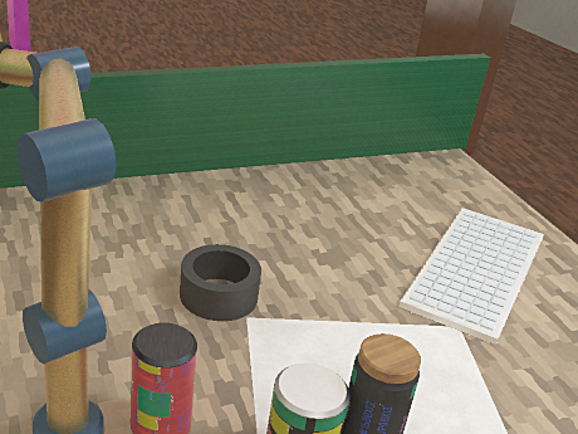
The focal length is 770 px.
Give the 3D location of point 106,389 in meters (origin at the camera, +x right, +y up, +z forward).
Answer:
(-0.208, -0.197, 0.860)

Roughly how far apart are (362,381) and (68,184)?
349 mm

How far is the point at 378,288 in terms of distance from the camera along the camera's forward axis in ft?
3.595

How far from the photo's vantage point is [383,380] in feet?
2.429

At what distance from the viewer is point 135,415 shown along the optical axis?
788mm

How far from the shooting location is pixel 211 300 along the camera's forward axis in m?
0.971

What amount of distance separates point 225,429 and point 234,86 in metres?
0.617

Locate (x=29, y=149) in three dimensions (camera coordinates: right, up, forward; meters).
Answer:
(-0.200, 0.052, 0.574)

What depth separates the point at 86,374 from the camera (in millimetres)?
733

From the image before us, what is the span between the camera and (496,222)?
1.261 m

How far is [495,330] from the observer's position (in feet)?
3.372

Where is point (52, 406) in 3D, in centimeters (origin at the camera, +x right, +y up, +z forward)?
(-23.3, -18.8, 73.7)

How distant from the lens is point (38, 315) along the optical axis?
0.671 metres

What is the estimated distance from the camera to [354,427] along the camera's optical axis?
78.1 cm
